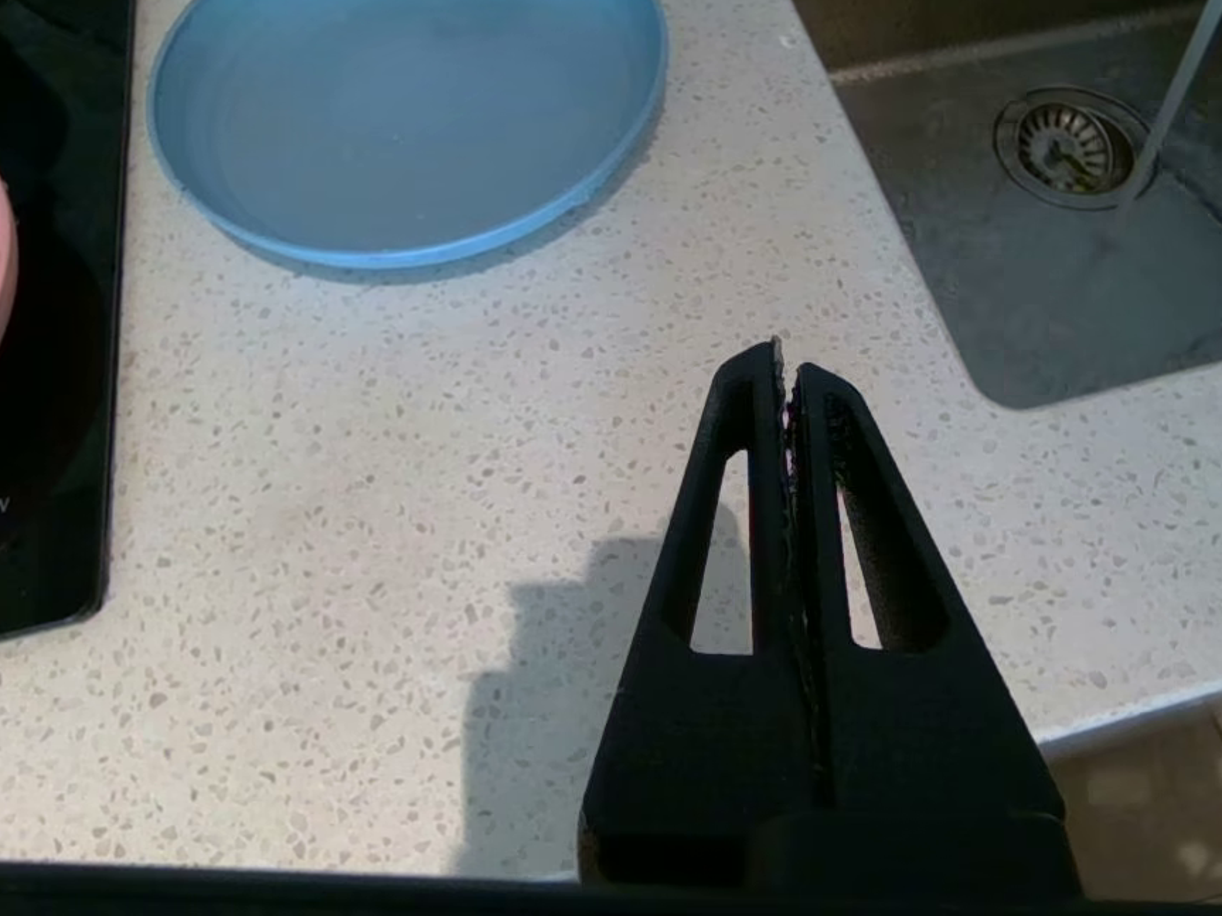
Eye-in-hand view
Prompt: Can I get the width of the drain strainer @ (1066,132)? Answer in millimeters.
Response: roughly 100 millimeters

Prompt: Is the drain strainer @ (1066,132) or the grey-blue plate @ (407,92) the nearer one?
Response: the grey-blue plate

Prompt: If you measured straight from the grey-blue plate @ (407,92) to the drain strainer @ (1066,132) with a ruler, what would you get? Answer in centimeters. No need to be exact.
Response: roughly 49 centimeters

